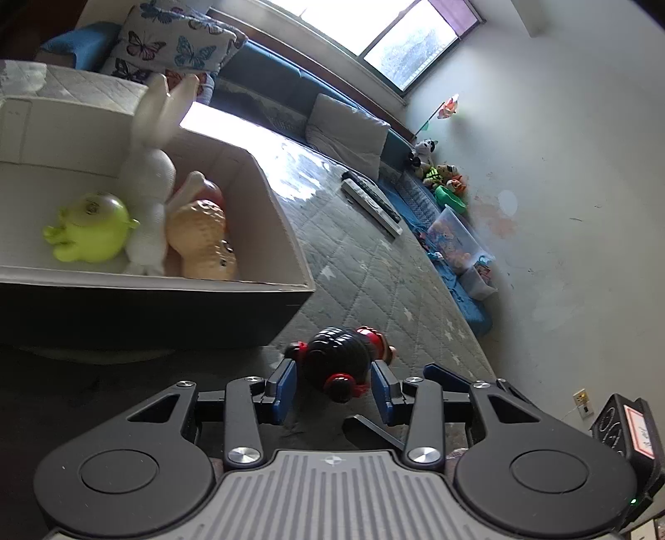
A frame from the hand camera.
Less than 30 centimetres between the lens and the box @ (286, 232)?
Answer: Yes.
